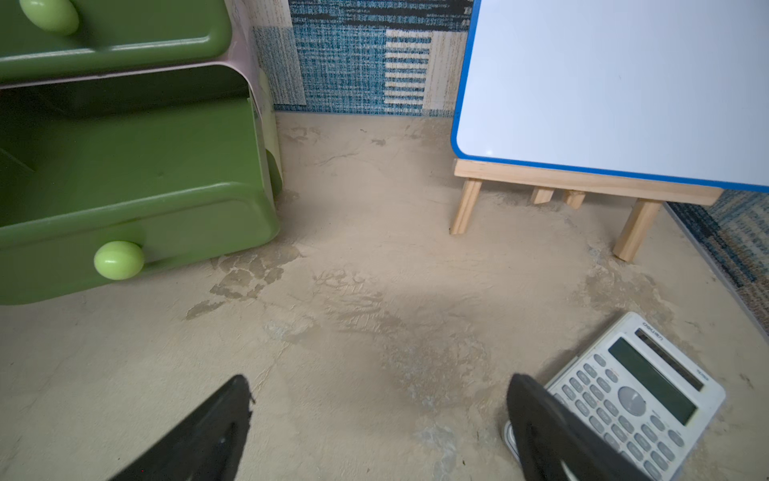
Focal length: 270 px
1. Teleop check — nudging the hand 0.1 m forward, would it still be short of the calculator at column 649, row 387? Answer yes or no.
no
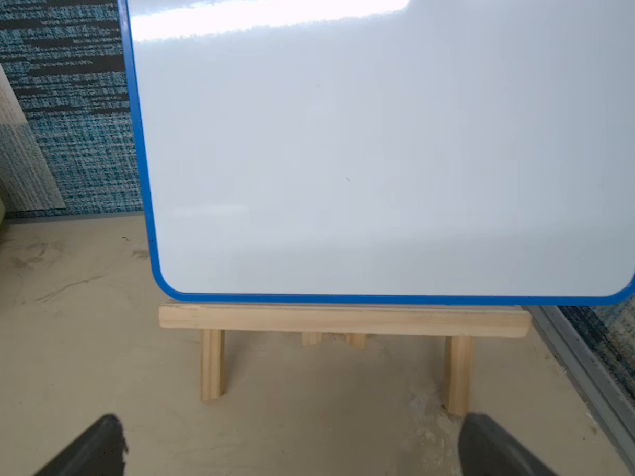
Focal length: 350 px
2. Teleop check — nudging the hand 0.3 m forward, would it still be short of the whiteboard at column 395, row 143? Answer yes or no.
no
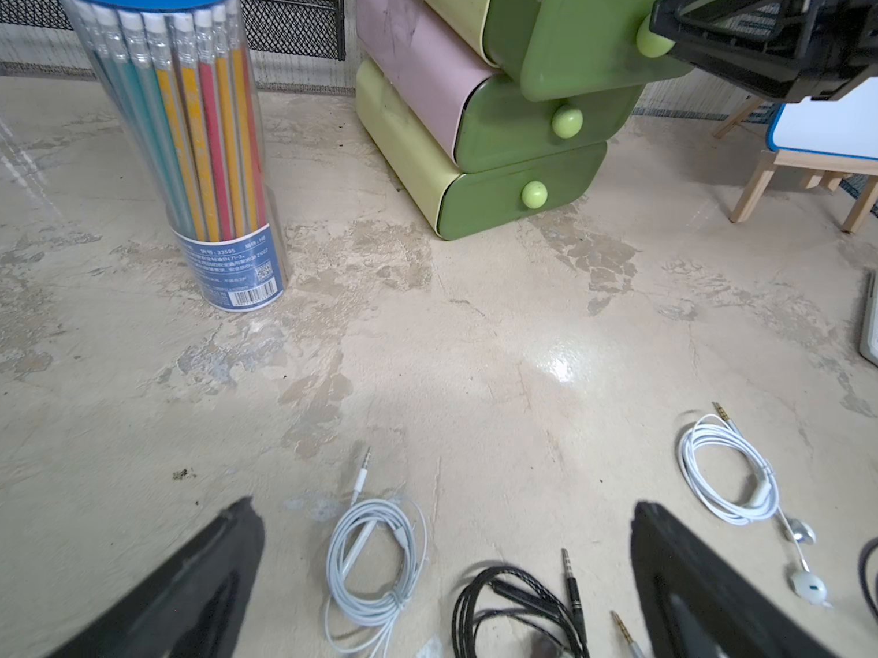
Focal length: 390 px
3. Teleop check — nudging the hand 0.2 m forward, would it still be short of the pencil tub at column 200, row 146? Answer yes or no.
no
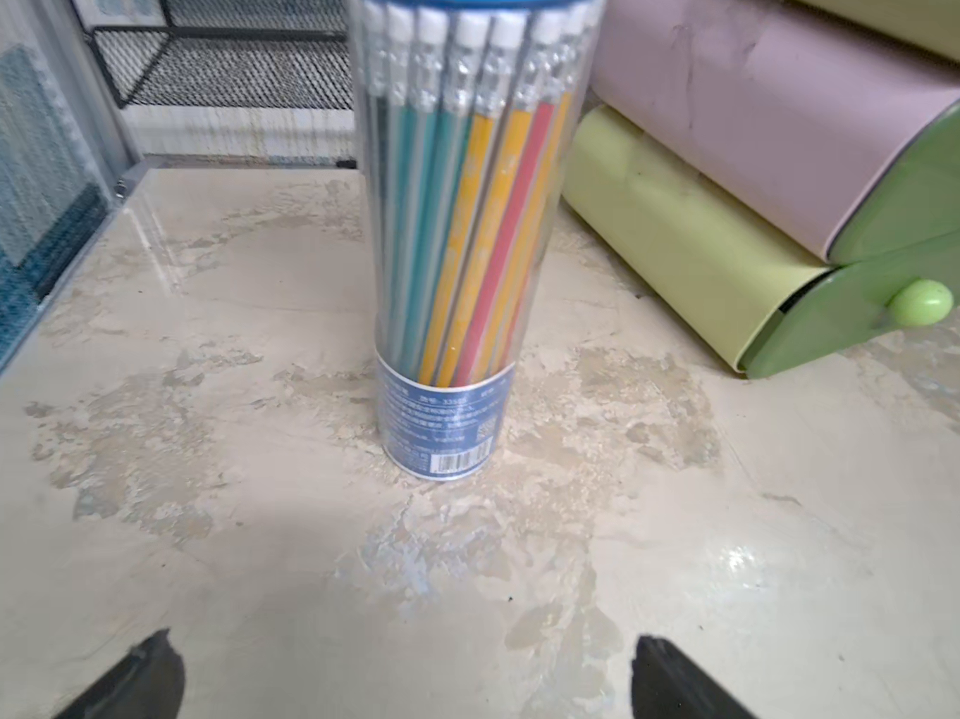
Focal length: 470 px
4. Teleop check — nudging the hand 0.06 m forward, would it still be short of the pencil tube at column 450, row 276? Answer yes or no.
yes
